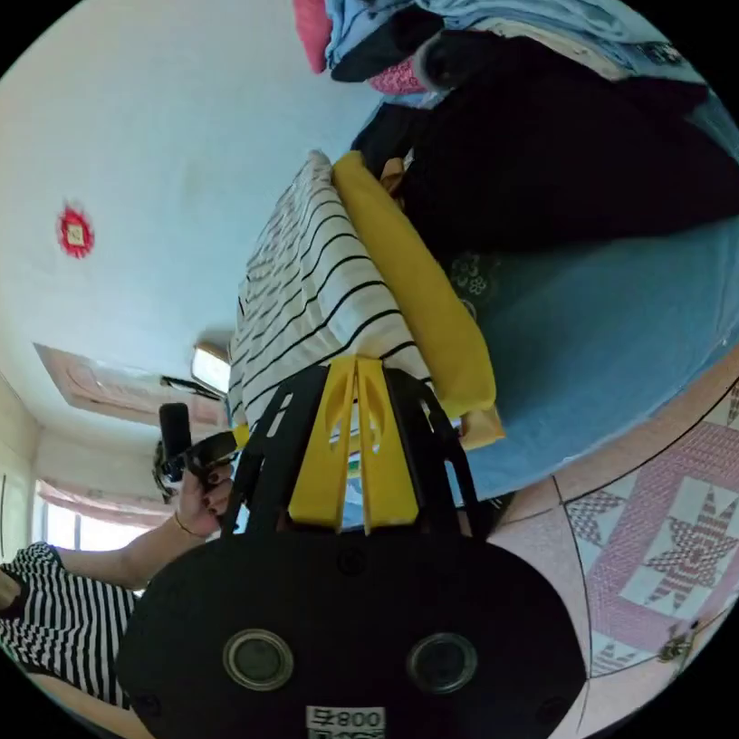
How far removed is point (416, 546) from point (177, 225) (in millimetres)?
1357

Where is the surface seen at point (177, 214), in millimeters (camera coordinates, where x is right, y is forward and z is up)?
(-840, 790, 687)

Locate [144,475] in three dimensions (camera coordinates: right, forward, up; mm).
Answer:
(-3346, 2669, -1622)

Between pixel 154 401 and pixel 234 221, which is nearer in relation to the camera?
pixel 234 221

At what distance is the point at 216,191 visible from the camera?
778 mm

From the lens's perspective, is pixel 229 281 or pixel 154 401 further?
pixel 154 401

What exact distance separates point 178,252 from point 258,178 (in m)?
0.535

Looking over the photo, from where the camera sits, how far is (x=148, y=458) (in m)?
2.832

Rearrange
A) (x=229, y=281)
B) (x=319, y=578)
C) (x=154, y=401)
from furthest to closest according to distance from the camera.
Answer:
(x=154, y=401) → (x=229, y=281) → (x=319, y=578)

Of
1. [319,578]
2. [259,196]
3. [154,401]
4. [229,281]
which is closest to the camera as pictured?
[319,578]

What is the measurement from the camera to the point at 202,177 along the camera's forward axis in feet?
2.319

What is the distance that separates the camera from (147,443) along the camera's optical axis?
261.7 centimetres

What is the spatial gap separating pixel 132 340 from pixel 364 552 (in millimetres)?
2018

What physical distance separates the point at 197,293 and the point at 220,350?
45.9 centimetres

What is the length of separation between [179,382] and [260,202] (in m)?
1.615

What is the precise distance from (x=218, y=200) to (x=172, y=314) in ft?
2.501

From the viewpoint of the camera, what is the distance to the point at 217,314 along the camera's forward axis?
1.279 metres

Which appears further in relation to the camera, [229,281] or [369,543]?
[229,281]

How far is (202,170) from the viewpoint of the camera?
67.7cm

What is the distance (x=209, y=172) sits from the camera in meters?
0.699

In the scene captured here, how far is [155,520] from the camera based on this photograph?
240.1cm

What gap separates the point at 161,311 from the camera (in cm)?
115.3

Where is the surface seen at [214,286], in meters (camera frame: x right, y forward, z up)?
(-0.810, 1.133, 0.435)
